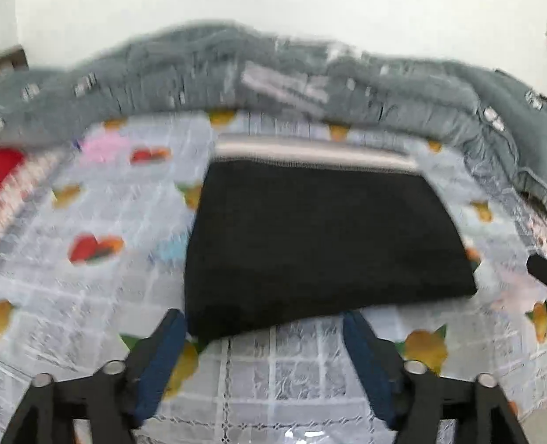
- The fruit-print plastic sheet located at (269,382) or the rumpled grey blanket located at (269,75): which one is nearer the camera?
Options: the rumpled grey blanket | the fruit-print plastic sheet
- the fruit-print plastic sheet
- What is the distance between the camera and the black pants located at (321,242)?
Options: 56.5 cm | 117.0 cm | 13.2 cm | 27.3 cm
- 27.3 cm
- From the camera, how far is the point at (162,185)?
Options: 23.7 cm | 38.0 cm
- 38.0 cm
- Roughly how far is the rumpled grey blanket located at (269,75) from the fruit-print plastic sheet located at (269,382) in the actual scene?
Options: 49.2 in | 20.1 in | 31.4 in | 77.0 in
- 20.1 in
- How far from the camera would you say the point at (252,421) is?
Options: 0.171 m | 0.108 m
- 0.171 m
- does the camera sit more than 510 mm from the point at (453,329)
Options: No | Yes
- No
